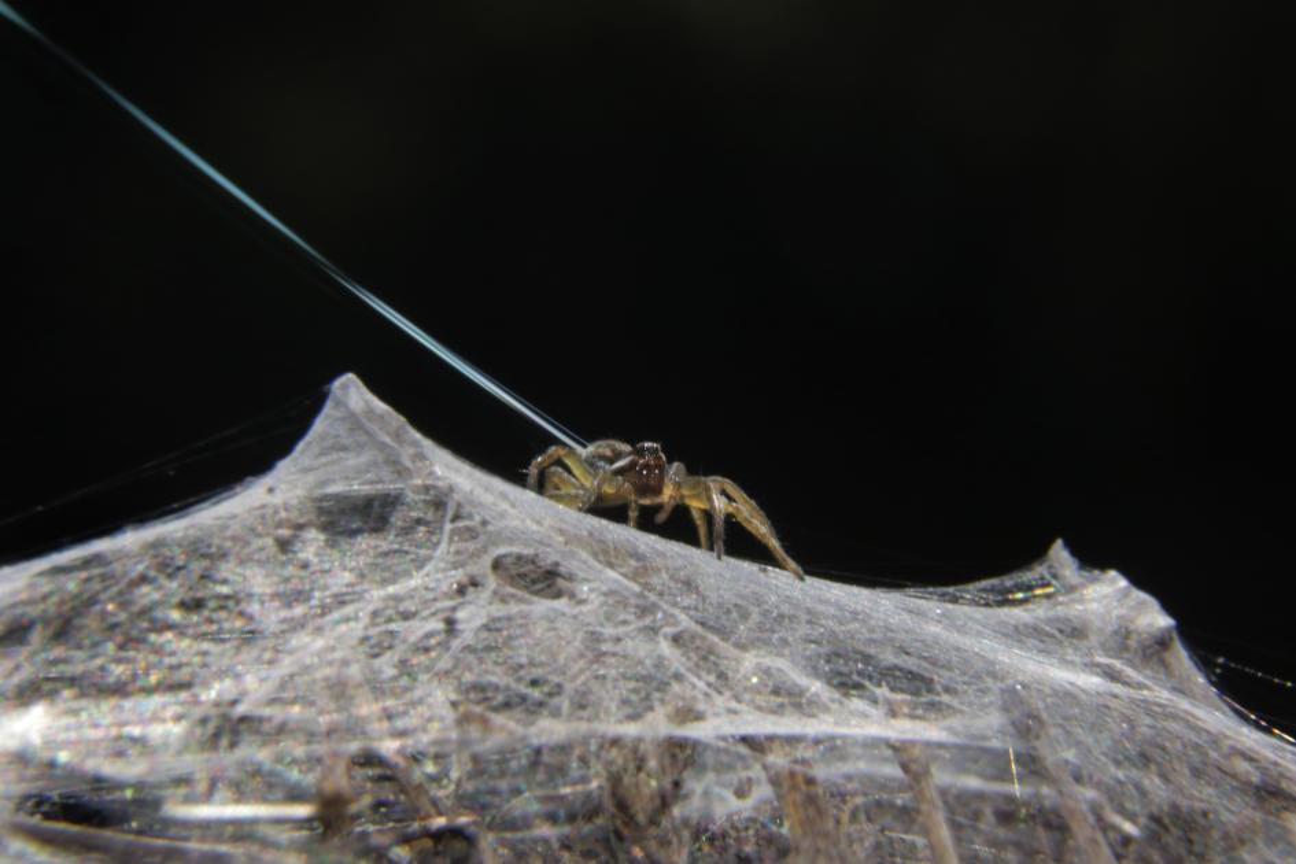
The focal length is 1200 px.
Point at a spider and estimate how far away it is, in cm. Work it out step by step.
Pixel: (650, 487)
Edges: (532, 460), (804, 575)
Span in pixels = sqrt((804 - 532)**2 + (575 - 460)**2) = 295 px
Real span ~ 1.1 cm
Distance = focal length * real span / span in pixels = 1200 * 1.1 / 295 = 4.5 cm
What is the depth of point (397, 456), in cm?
3.2
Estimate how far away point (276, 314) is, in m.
0.048
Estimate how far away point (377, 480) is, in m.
0.032
